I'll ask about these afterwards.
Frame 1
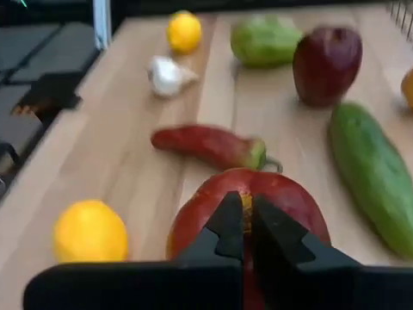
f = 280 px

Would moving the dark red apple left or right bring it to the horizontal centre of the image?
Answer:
Left
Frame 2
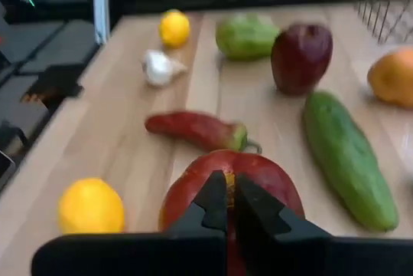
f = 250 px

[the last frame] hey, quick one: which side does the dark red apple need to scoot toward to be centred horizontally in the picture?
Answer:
Left
